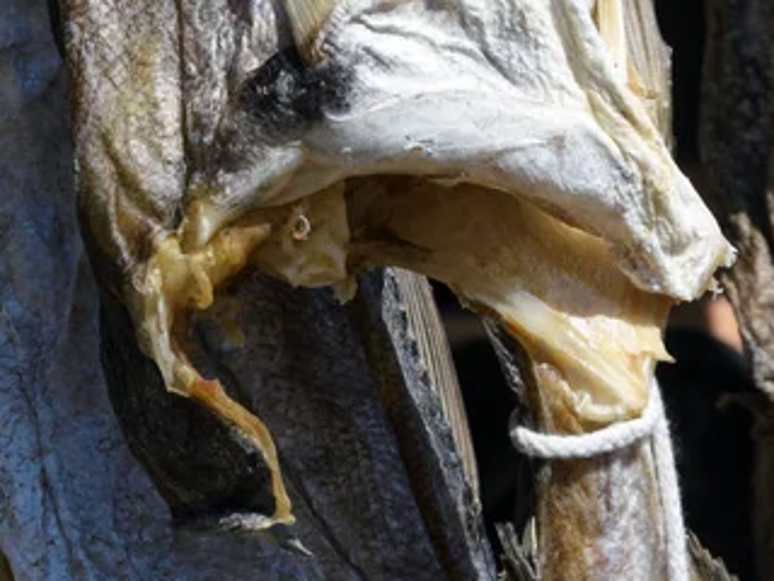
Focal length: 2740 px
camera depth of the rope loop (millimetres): 566
